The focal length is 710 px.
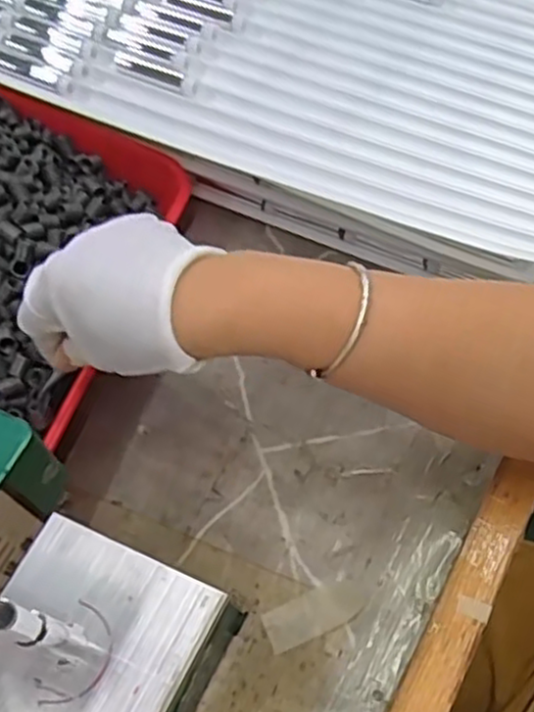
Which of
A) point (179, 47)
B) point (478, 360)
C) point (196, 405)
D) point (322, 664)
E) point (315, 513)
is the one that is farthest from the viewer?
point (179, 47)

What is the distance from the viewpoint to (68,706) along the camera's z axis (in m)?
0.343

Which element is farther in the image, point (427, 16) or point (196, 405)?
point (427, 16)

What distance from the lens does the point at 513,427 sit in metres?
0.351

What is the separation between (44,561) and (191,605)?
3.24 inches

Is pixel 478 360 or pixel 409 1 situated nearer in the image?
pixel 478 360

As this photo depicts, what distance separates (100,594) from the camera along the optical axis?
1.213ft

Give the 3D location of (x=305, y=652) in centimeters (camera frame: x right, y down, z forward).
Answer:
(2.1, 16.9, 38.7)

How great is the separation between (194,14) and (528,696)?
0.521 meters

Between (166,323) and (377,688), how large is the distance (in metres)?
0.227

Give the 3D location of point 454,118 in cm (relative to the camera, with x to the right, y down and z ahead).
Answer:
(12.9, -15.9, 49.6)

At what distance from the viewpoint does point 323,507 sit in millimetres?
433

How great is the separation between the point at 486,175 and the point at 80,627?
0.362 meters

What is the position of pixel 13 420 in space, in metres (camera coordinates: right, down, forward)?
(-0.064, 0.018, 0.190)

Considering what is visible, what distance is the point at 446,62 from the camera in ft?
1.707

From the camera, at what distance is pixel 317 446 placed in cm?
45.6

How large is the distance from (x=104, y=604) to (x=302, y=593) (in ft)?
0.365

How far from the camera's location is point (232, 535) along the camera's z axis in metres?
0.432

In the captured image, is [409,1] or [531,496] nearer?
[531,496]

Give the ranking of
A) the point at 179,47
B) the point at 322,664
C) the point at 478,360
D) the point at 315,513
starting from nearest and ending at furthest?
the point at 478,360 → the point at 322,664 → the point at 315,513 → the point at 179,47

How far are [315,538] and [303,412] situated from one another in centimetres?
8.7

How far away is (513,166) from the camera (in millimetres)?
467

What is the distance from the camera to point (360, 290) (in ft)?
1.157
